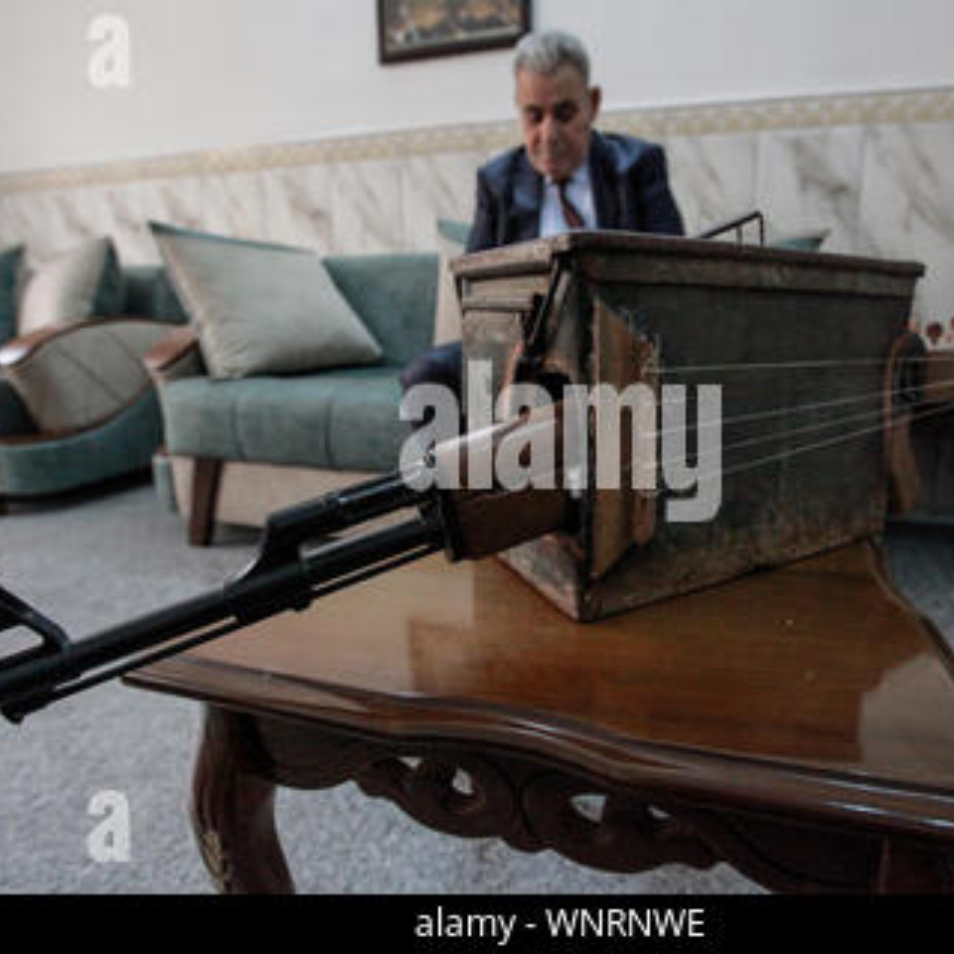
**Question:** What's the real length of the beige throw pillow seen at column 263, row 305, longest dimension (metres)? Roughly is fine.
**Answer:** 0.5 metres

